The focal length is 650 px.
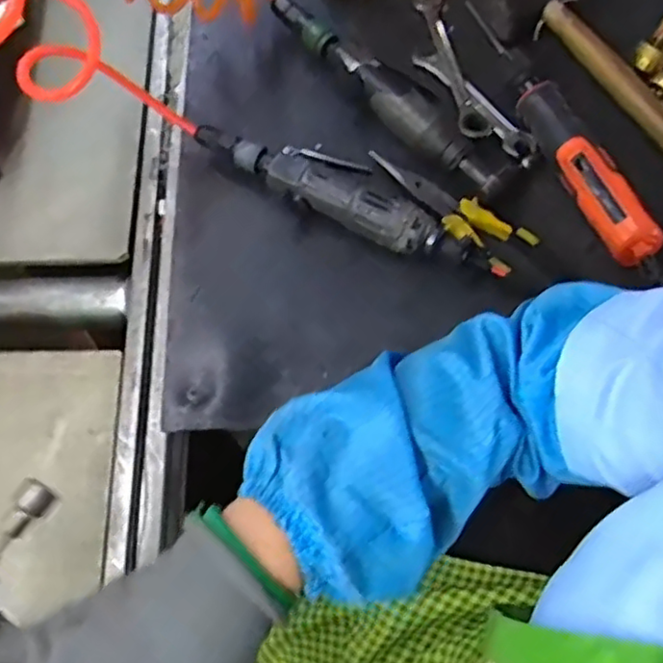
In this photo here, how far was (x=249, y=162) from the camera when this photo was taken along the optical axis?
0.566 meters

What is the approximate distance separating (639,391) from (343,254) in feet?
1.001

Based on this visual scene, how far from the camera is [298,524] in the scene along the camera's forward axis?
1.010 feet

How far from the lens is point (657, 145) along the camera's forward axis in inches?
22.48

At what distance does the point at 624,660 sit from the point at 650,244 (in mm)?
357

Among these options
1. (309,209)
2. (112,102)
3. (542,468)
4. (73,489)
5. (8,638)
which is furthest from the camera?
(112,102)

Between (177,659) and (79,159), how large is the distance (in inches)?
19.00

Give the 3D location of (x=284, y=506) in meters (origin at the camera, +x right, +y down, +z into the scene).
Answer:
(-0.023, 0.084, 0.312)

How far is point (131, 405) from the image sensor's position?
531mm

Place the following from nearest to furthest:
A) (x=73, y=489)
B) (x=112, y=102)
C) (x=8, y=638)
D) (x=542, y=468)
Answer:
(x=8, y=638) → (x=542, y=468) → (x=73, y=489) → (x=112, y=102)

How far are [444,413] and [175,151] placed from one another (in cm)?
40.2

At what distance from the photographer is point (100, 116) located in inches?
24.38

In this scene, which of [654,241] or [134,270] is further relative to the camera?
[134,270]

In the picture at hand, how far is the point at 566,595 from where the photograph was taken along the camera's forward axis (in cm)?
30.1

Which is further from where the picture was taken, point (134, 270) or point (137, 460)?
point (134, 270)

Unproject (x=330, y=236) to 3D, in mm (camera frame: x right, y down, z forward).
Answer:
(-1, -82, 561)

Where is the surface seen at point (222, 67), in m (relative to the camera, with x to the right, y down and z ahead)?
(-0.108, -0.263, 0.652)

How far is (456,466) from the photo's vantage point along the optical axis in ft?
1.106

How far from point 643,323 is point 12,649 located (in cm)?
32.2

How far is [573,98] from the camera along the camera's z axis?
23.13 inches

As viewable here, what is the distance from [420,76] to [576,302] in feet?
1.184

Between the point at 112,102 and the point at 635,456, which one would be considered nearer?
the point at 635,456

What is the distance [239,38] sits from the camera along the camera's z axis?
646mm
